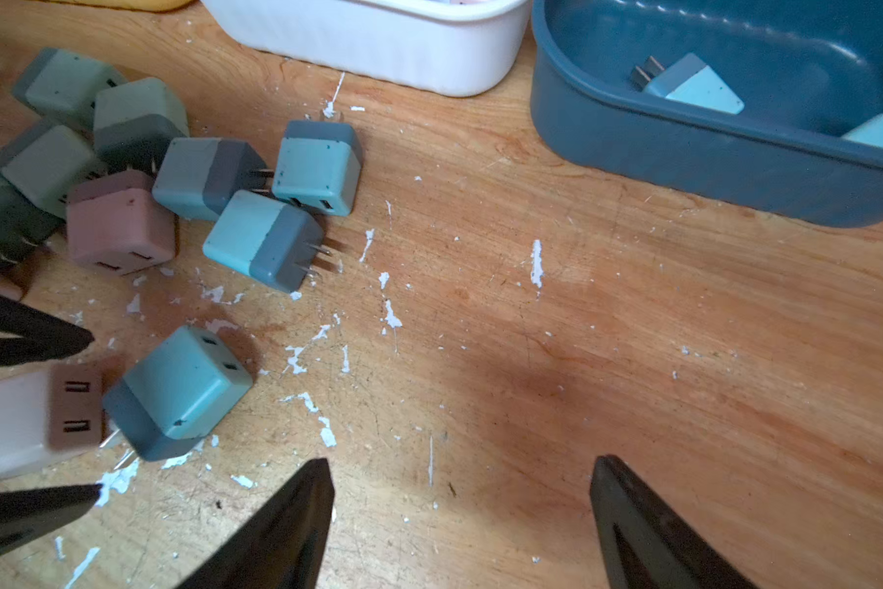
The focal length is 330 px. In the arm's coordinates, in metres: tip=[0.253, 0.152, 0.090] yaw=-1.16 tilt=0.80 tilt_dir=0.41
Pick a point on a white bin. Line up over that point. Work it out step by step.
White bin: at (367, 45)
Where the gripper would land: (463, 446)
Gap right in the image ≈ -0.059 m
Gap up in the image ≈ 0.217 m
Image right, in the arm's axes = (cos(yaw), sin(yaw)) = (cos(-1.16), sin(-1.16)) = (0.399, -0.917)
Image up, in the arm's axes = (-sin(yaw), cos(yaw)) = (0.917, 0.399)
Move = gap right · image right + gap up · image up = -0.059 · (0.399, -0.917) + 0.217 · (0.917, 0.399) = (0.175, 0.141) m
Goal = tip + move = (0.253, 0.152) + (0.175, 0.141) = (0.428, 0.293) m
Length of the move = √(0.175² + 0.141²) = 0.225 m
Lined up already (within 0.02 m)? 0.225 ≥ 0.02, so no
